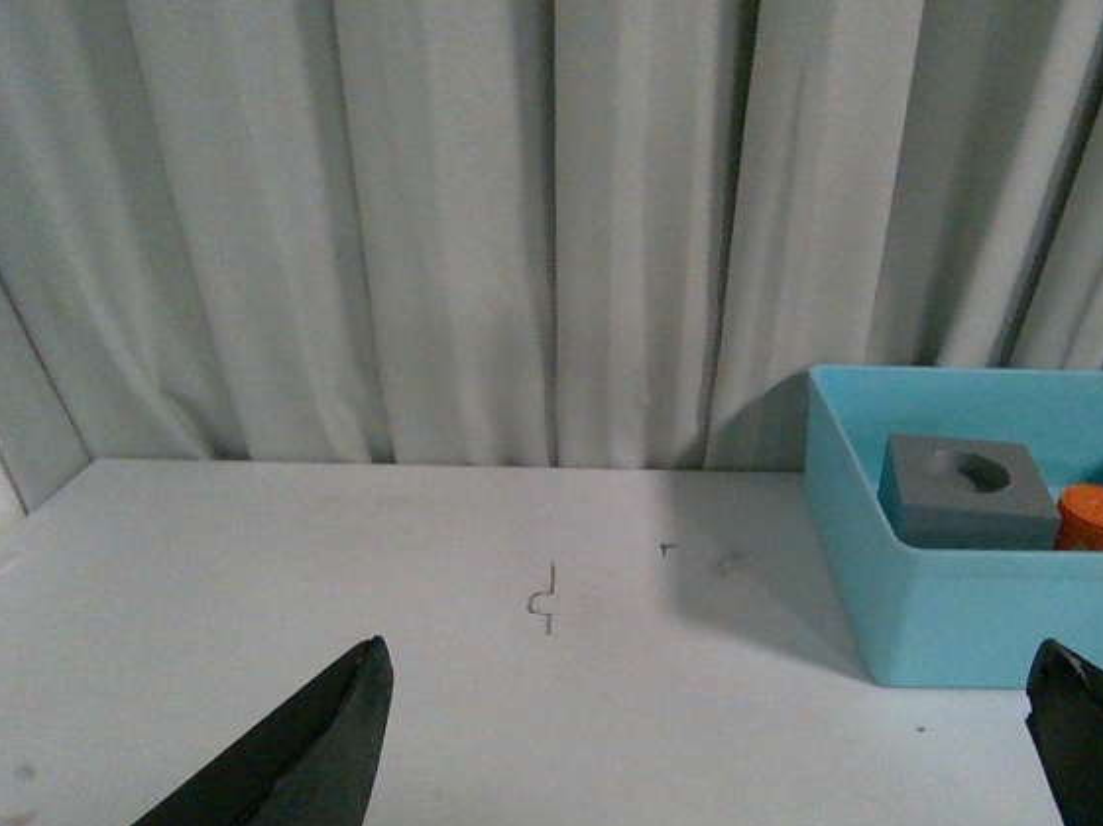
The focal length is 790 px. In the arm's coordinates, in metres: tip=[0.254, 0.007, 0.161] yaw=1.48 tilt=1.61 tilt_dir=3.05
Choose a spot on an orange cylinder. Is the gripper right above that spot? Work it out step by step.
Orange cylinder: pixel (1102, 520)
Where the gripper would land: below the image
Error right in the image ≈ 0.278 m
Error up in the image ≈ 0.310 m
Image right, in the arm's axes = (cos(yaw), sin(yaw)) = (cos(1.48), sin(1.48)) = (0.091, 0.996)
Image up, in the arm's axes = (-sin(yaw), cos(yaw)) = (-0.996, 0.091)
Move = error right × image right + error up × image up = 0.278 × (0.091, 0.996) + 0.310 × (-0.996, 0.091) = (-0.283, 0.305) m
Target = tip + move = (0.254, 0.007) + (-0.283, 0.305) = (-0.029, 0.312) m
Length of the move = √((-0.283)² + 0.305²) = 0.416 m
Lined up (within 0.02 m)? 0.416 ≥ 0.02, so no
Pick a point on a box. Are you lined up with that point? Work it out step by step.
Box: pixel (940, 618)
Where the gripper would land: below the image
Error right in the image ≈ 0.169 m
Error up in the image ≈ 0.253 m
Image right, in the arm's axes = (cos(yaw), sin(yaw)) = (cos(1.48), sin(1.48)) = (0.091, 0.996)
Image up, in the arm's axes = (-sin(yaw), cos(yaw)) = (-0.996, 0.091)
Move = error right × image right + error up × image up = 0.169 × (0.091, 0.996) + 0.253 × (-0.996, 0.091) = (-0.237, 0.191) m
Target = tip + move = (0.254, 0.007) + (-0.237, 0.191) = (0.017, 0.198) m
Length of the move = √((-0.237)² + 0.191²) = 0.304 m
Lined up (within 0.02 m)? 0.304 ≥ 0.02, so no
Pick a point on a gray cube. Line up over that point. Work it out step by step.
Gray cube: pixel (952, 492)
Where the gripper would land: below the image
Error right in the image ≈ 0.200 m
Error up in the image ≈ 0.338 m
Image right, in the arm's axes = (cos(yaw), sin(yaw)) = (cos(1.48), sin(1.48)) = (0.091, 0.996)
Image up, in the arm's axes = (-sin(yaw), cos(yaw)) = (-0.996, 0.091)
Move = error right × image right + error up × image up = 0.200 × (0.091, 0.996) + 0.338 × (-0.996, 0.091) = (-0.318, 0.230) m
Target = tip + move = (0.254, 0.007) + (-0.318, 0.230) = (-0.064, 0.237) m
Length of the move = √((-0.318)² + 0.230²) = 0.392 m
Already lined up (within 0.02 m)? 0.392 ≥ 0.02, so no
